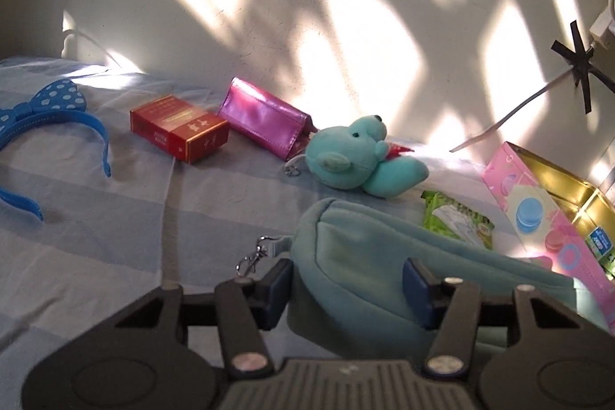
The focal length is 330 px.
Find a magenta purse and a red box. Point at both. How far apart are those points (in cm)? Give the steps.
Magenta purse: at (268, 123), depth ≈ 32.3 cm
Red box: at (178, 128), depth ≈ 25.7 cm
Gap across the image ≈ 6.8 cm
Depth gap = 32.3 - 25.7 = 6.6 cm
Distance = sqrt(gap across the image^2 + depth gap^2) = sqrt(6.8^2 + 6.6^2) = 9.5 cm
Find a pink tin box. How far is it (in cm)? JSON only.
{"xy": [574, 232], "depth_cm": 30.4}
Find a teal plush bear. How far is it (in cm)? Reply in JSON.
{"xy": [360, 166], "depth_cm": 29.2}
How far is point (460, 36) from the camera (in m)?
0.41
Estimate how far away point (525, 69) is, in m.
0.45
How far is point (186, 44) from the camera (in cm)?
36.4
